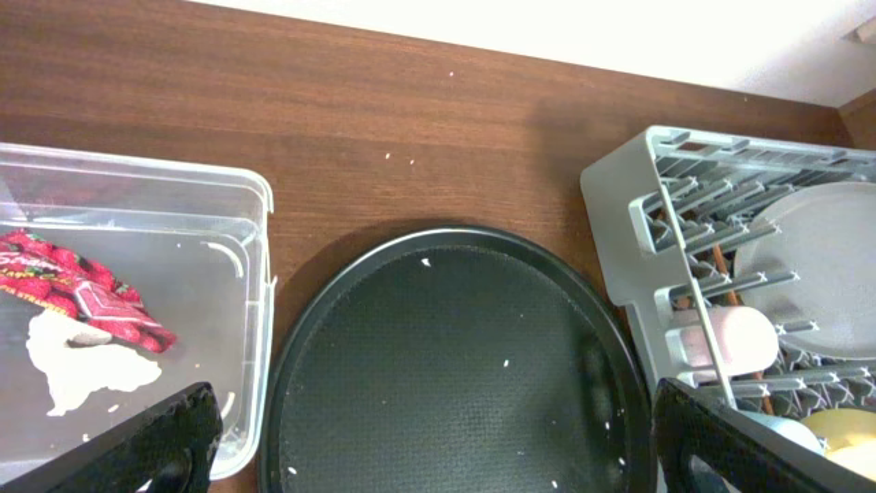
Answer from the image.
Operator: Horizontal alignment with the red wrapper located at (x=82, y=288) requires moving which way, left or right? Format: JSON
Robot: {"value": "left"}
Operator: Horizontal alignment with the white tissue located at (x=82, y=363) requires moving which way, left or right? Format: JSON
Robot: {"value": "left"}
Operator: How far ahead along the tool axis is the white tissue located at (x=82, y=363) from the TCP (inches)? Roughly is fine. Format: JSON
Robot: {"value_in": 6}
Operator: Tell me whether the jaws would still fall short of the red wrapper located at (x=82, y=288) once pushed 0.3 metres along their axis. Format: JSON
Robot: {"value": false}
